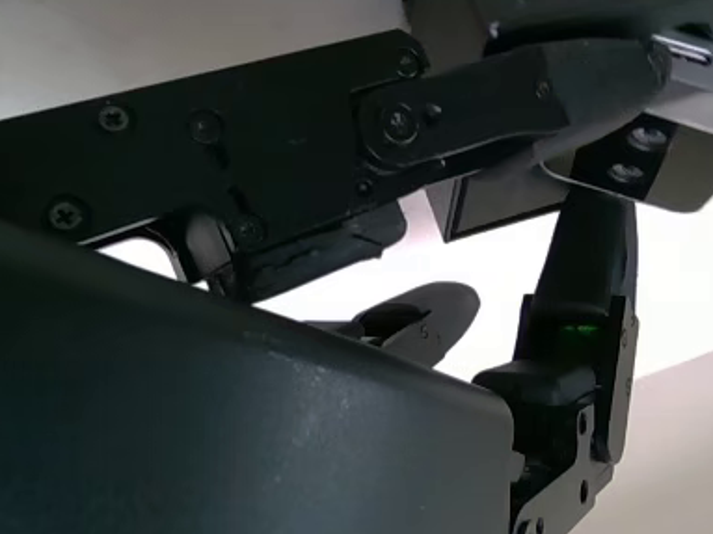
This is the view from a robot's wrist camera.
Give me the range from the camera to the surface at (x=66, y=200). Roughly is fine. 8 centimetres
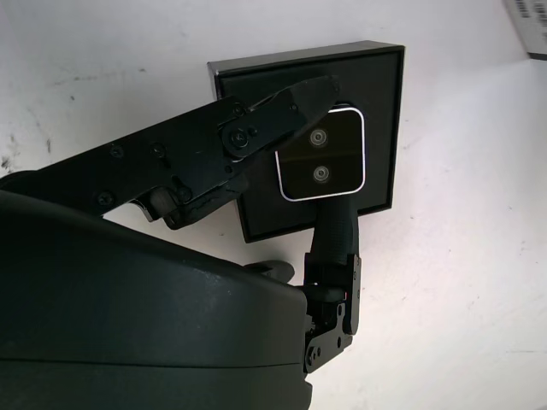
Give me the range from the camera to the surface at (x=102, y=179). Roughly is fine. 7 centimetres
